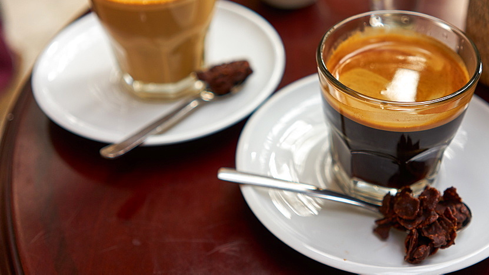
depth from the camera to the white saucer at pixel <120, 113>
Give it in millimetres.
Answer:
About 468 millimetres
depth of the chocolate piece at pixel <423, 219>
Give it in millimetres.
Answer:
About 365 millimetres
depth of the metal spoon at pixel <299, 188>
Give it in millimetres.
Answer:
About 388 millimetres
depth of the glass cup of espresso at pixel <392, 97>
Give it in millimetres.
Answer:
About 379 millimetres
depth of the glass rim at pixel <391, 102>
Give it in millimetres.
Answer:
About 350 millimetres
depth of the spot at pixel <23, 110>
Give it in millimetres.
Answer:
About 472 millimetres
